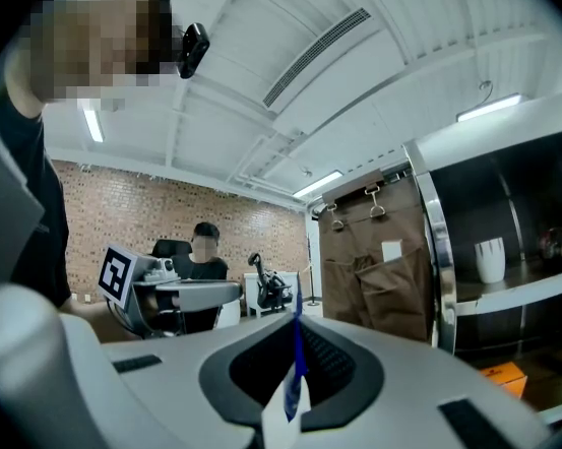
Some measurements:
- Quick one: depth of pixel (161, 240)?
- Roughly 49 inches.
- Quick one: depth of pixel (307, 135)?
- Roughly 86 inches.
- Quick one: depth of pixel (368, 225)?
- Roughly 12 inches.
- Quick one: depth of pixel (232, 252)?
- Roughly 114 inches.
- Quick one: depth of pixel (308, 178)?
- Roughly 134 inches.
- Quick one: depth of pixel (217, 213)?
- Roughly 115 inches.
